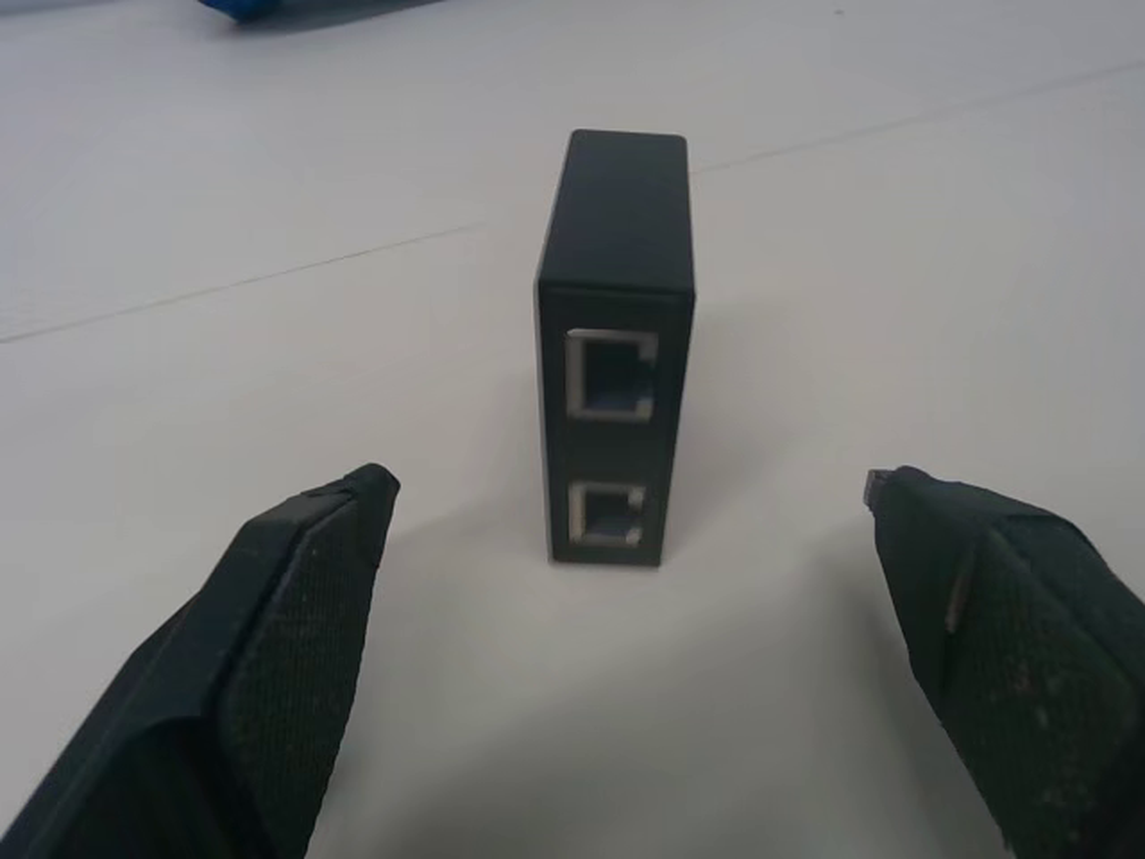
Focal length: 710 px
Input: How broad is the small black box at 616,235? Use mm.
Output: 19 millimeters, roughly.
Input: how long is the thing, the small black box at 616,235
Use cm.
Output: That's around 7 centimeters.
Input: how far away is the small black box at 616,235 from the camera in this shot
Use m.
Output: Roughly 0.09 meters from the viewpoint.
